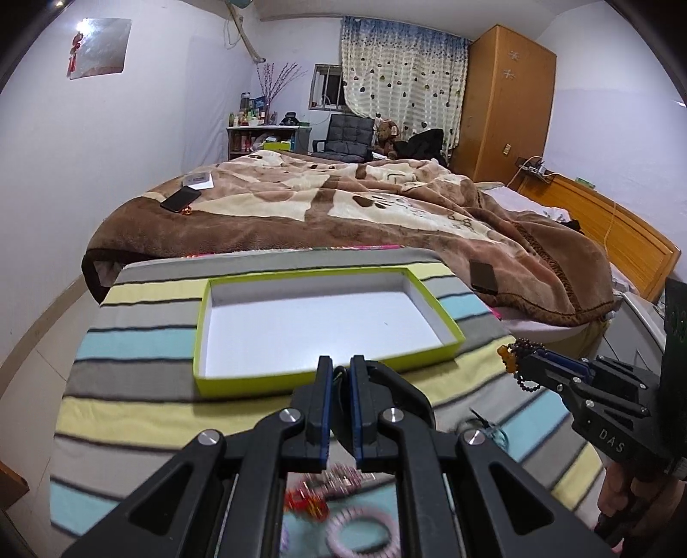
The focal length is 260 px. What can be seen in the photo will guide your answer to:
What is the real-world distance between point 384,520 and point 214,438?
0.559 ft

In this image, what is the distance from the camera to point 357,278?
36.6 cm

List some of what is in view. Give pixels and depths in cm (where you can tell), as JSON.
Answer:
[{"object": "bracelet", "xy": [512, 353]}, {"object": "striped cloth", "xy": [142, 343], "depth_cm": 24.0}, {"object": "black bangle", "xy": [341, 407]}, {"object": "brown blanket", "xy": [344, 206], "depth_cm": 85.1}, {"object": "pink coil ring", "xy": [360, 533]}]

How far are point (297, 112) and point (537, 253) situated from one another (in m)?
2.563

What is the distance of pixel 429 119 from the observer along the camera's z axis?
2.093 metres

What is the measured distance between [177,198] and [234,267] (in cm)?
56.5

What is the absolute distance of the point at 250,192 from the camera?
2.825 ft

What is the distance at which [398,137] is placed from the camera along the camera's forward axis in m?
2.140

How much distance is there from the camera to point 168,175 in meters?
1.479

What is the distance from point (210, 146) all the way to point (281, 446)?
251.8 cm

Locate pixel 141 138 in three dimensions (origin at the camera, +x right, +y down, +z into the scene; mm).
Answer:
(-1246, -983, 1078)

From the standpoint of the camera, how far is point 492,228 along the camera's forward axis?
0.959 metres

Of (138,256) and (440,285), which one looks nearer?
(440,285)

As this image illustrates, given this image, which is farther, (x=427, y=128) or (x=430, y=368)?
(x=427, y=128)

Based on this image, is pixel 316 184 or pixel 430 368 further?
pixel 316 184

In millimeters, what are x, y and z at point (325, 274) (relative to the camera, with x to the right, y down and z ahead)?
(-20, -27, 350)

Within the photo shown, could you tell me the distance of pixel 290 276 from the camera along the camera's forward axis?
33.6 centimetres

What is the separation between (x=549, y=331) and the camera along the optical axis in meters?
0.534
